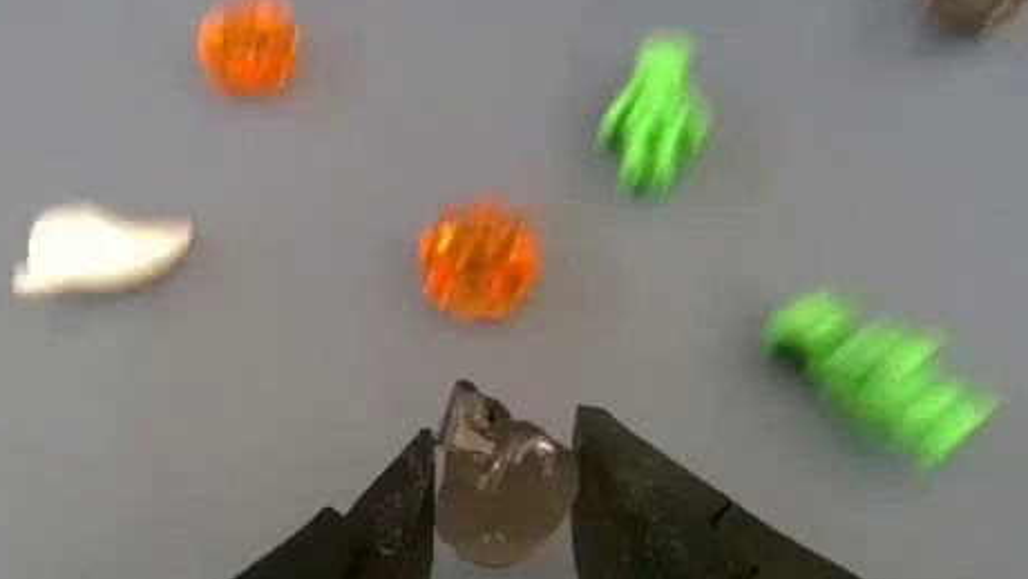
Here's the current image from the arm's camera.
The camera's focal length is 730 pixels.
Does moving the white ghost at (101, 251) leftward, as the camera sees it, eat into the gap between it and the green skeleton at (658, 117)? No
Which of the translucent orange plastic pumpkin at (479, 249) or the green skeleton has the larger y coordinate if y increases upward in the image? The green skeleton
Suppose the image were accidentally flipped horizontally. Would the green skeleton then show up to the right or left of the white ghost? Left
